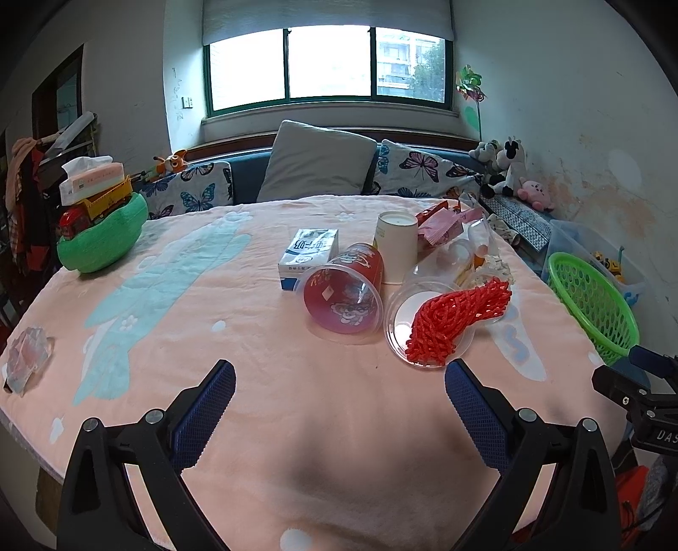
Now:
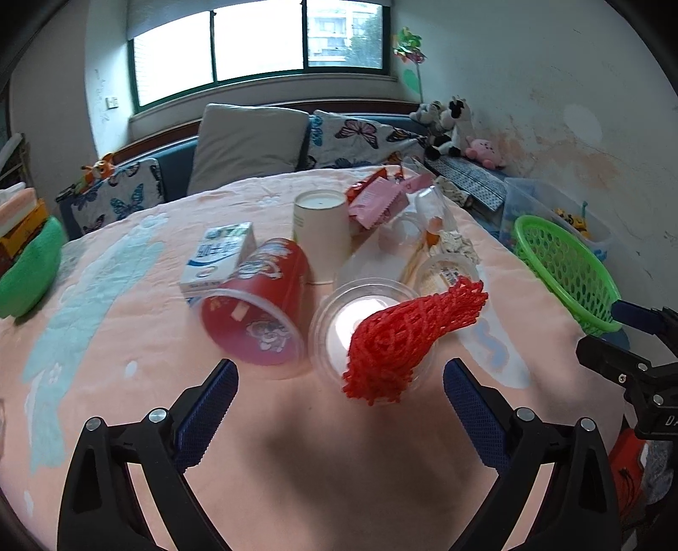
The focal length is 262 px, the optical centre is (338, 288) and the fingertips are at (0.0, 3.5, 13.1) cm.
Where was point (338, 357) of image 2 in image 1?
[401, 332]
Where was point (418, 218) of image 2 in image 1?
[469, 244]
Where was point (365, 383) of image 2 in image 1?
[424, 343]
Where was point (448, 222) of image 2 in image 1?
[492, 249]
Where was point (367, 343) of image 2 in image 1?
[429, 314]
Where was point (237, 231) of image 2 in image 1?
[327, 234]
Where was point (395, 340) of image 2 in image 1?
[448, 311]
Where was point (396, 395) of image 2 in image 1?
[443, 358]
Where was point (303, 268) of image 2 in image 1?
[381, 267]
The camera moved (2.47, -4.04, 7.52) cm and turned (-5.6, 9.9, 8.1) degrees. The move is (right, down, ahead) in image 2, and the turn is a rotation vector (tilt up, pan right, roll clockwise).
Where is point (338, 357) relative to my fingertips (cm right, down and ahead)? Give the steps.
Match in image 1: (401, 332)
Lens distortion: small
With the camera's turn undone = (401, 332) rotated by (5.6, -9.9, -8.1) degrees = (358, 299)
Parallax in y = 299 - 357 = -58 px
Pixels from centre = 299 - 288 = 11 px
Depth = (focal length * move down - pixels from centre * move ahead) / parallax = (262 * (-4.04) - 11 * 7.52) / (-58) = (-1058.48 - 82.72) / (-58) = -1141.2 / (-58) = 19.7 cm
Right of the camera = (x - centre x) * depth / focal length = (338 - 338) * 19.7 / 262 = 0.0 cm
Down from the camera = (y - centre y) * depth / focal length = (357 - 288) * 19.7 / 262 = 5.2 cm
Offset = (right, down, depth) - fingertips = (0.0, 5.2, 19.7) - (0.0, 3.5, 13.1) = (0.0, 1.7, 6.6) cm
Would the fingertips close on that exact spot? no
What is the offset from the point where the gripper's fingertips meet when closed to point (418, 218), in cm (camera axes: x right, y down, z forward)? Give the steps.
Match in image 1: (469, 244)
Lens distortion: too large to triangulate
Depth ~ 27.3 cm
Right of the camera ~ 9.0 cm
Down from the camera ~ -7.8 cm
Offset = (right, down, depth) - fingertips = (9.0, -7.8, 27.3) - (0.0, 3.5, 13.1) = (9.0, -11.3, 14.2) cm
Would the fingertips close on that exact spot? no
